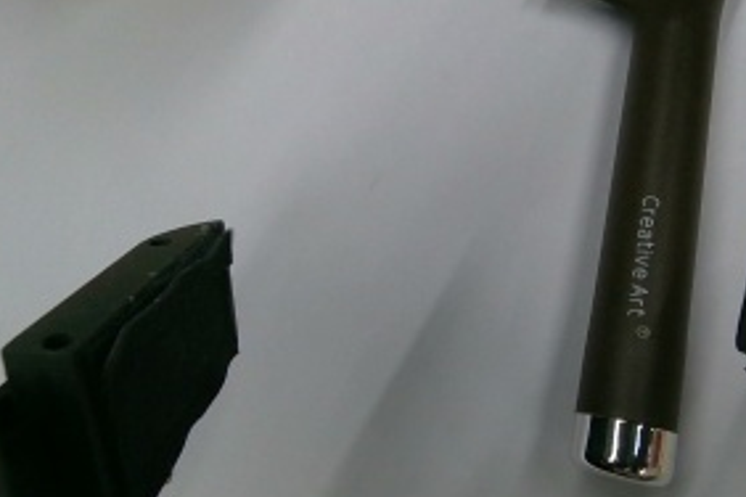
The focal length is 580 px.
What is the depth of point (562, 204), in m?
0.139
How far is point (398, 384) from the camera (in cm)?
13.3
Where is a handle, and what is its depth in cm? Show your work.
Location: (630, 374)
Opposite edges: (608, 211), (698, 223)
Apparent size = √((698 - 608)² + (223 - 211)²) = 91 px
Real size ≈ 1.8 cm
Depth = focal length × real size / apparent size = 580 × 1.8 / 91 = 11.5 cm
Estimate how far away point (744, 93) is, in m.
0.139
